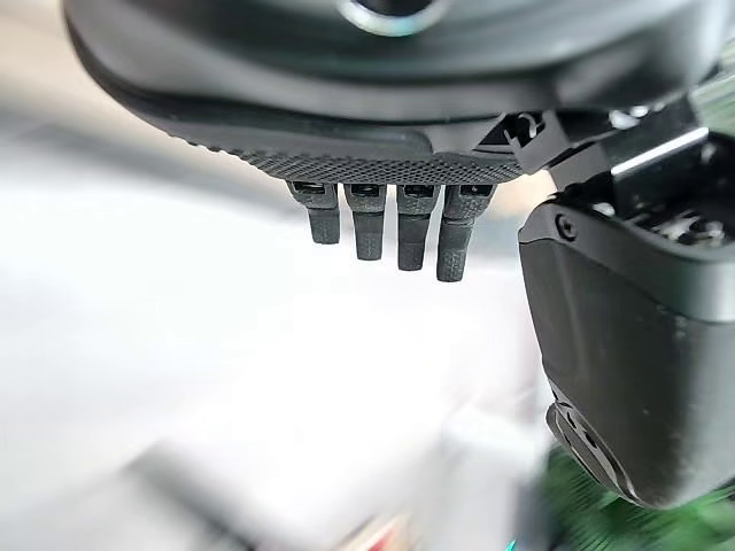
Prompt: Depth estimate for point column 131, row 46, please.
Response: 0.046 m.

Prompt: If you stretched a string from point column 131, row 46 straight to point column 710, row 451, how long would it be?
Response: 0.132 m.

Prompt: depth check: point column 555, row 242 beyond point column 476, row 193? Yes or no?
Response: No.

